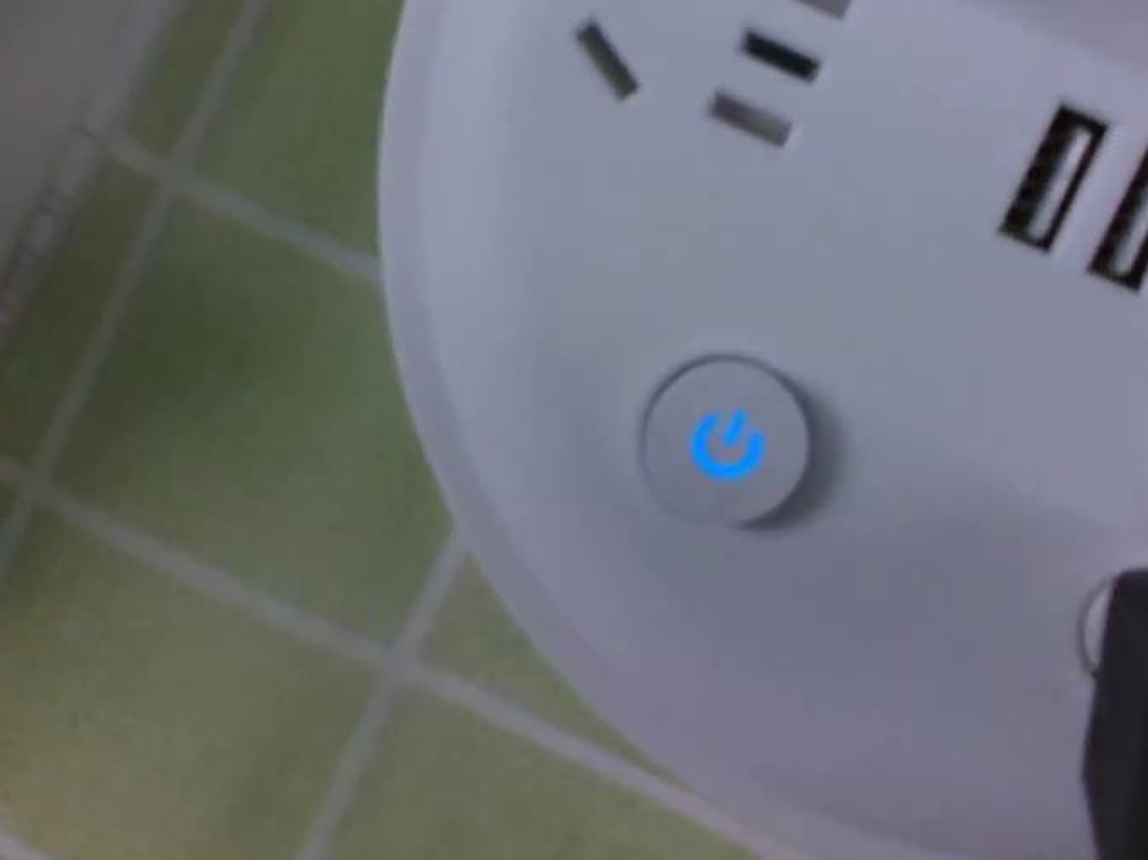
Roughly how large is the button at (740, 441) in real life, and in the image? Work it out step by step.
Real span: about 1.6 cm
Endpoints: (642, 441), (808, 441)
Apparent span = 808 - 642 = 166 px
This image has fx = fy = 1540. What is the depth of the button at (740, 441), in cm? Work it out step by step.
Distance from the camera = focal length * real span / apparent span = 1540 * 1.6 / 166 = 14.8 cm
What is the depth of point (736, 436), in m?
0.148
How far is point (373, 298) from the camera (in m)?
0.180
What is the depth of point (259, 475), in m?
0.182
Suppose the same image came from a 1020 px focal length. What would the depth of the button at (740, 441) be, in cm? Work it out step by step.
Distance from the camera = focal length * real span / apparent span = 1020 * 1.6 / 166 = 9.8 cm
